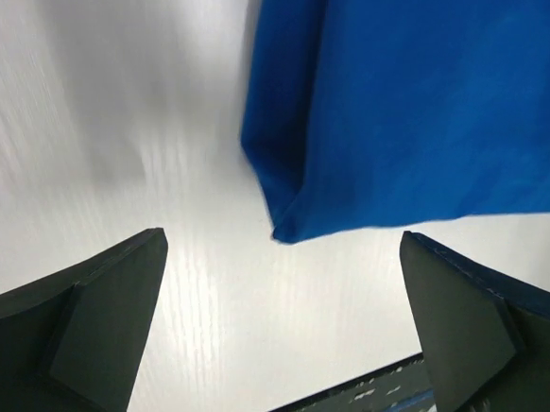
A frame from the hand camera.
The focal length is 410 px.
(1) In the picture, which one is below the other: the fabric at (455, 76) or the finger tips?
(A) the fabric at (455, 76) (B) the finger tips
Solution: (B)
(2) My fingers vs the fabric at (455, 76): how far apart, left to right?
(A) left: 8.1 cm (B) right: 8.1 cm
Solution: (B)
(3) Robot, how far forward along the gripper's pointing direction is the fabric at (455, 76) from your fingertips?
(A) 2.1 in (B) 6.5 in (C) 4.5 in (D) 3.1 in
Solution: (D)
